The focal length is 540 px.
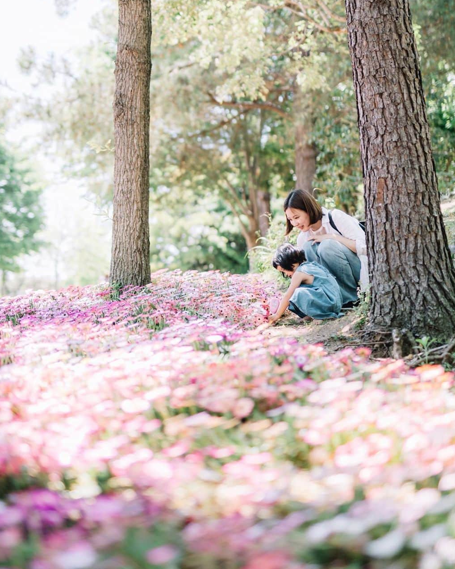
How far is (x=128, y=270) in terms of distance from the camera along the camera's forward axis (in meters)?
6.19

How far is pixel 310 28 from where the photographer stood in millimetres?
10742

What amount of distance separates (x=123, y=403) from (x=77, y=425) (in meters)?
0.22

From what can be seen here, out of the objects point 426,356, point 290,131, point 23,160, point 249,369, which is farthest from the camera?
point 23,160

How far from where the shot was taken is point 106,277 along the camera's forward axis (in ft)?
32.6

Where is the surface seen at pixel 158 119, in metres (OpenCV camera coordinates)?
(-1.76, -4.22, 13.84)

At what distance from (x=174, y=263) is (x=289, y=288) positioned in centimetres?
1845

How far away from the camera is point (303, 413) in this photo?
2093 millimetres

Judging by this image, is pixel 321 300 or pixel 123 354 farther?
pixel 321 300

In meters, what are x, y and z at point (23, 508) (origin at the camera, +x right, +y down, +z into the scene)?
(-0.60, 0.66, 1.60)

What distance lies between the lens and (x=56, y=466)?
1812 millimetres

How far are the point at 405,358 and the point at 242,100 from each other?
13041 millimetres

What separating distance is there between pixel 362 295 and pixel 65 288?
12.8 ft

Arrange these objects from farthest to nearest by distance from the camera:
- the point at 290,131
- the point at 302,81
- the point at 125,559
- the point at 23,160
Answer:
the point at 23,160
the point at 290,131
the point at 302,81
the point at 125,559

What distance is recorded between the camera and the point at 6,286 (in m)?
38.5

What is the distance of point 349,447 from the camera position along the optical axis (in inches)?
74.4

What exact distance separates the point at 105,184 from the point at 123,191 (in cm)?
982

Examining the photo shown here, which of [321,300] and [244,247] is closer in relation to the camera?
[321,300]

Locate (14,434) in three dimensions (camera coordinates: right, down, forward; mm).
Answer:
(-797, 560, 2026)

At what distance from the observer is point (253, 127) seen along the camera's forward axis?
55.7 feet

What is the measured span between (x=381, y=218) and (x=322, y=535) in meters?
2.76

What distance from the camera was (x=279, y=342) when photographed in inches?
131

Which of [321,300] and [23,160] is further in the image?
[23,160]
